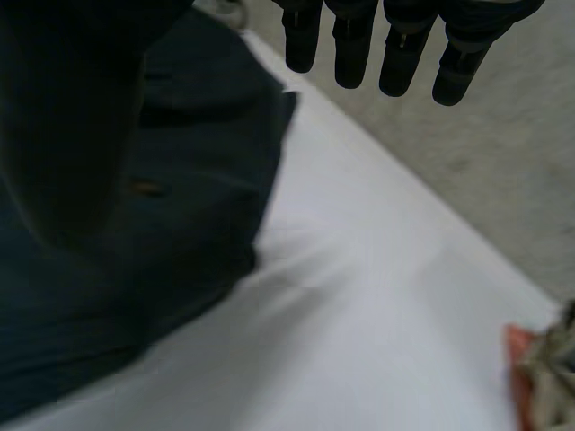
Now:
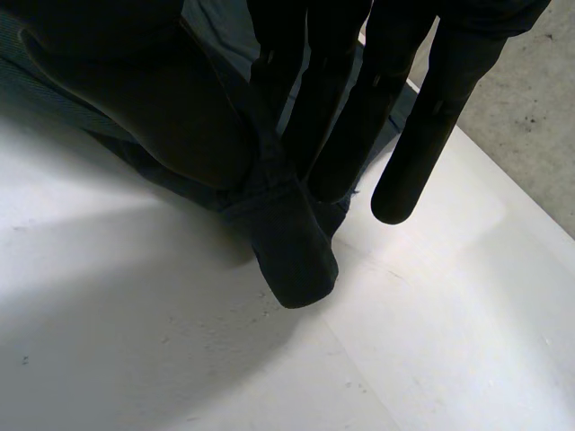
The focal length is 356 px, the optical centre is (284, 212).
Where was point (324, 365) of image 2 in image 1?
[311, 381]
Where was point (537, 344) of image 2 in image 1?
[462, 351]
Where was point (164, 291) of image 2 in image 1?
[211, 345]
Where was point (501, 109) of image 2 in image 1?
[438, 153]
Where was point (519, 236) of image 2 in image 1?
[455, 264]
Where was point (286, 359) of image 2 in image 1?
[287, 379]
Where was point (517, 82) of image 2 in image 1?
[448, 132]
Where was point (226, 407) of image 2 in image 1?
[257, 411]
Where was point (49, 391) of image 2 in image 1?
[165, 409]
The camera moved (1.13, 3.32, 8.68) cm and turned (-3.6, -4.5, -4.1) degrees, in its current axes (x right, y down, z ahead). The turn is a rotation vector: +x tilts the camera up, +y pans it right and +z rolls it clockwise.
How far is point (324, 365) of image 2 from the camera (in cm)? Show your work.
In image 1: (311, 381)
Lens distortion: small
Corrected for the turn = (311, 381) rotated by (3.6, 4.5, 4.1) degrees = (327, 358)
Parallax in y = 358 - 365 = -7 px, too small to triangulate
Depth by eye: about 14.0 cm
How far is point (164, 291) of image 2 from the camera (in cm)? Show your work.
In image 1: (211, 345)
Lens distortion: small
Corrected for the turn = (211, 345) rotated by (3.6, 4.5, 4.1) degrees = (233, 314)
Parallax in x = 233 - 164 = 69 px
Pixels from centre = 233 - 284 = -51 px
Depth = (focal length * move right - pixels from centre * move ahead) / parallax = (356 * 1.13 - (-51) * 8.68) / 69 = (402.28 - (-442.68)) / 69 = 844.96 / 69 = 12.2 cm
